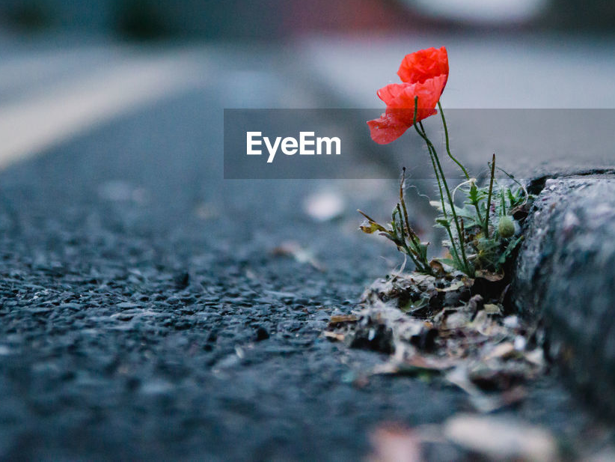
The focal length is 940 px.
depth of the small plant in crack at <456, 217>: 0.480 m
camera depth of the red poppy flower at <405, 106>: 0.455 m
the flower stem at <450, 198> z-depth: 0.478 m
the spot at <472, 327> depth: 0.443 m
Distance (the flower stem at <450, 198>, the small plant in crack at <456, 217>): 0.010 m
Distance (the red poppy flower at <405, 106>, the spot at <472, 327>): 0.110 m
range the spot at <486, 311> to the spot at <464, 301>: 0.018 m
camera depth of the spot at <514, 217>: 0.487 m
